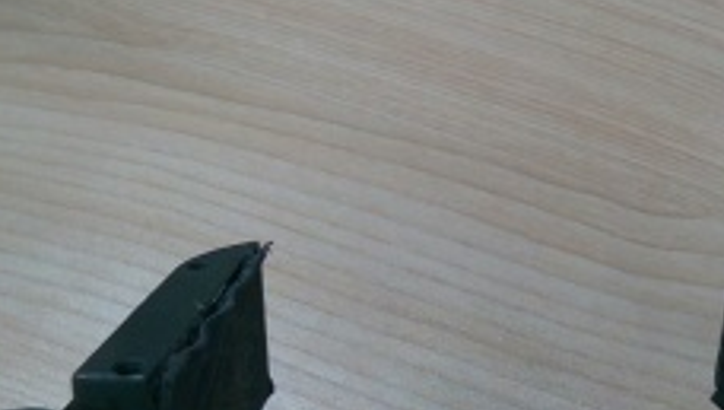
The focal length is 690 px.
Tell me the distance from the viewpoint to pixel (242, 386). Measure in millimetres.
89 mm
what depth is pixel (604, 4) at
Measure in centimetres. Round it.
21 cm
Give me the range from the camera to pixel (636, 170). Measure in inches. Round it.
7 in
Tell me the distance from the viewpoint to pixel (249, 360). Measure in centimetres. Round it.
9 cm
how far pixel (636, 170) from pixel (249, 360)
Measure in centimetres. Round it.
12 cm
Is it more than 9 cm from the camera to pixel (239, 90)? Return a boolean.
true
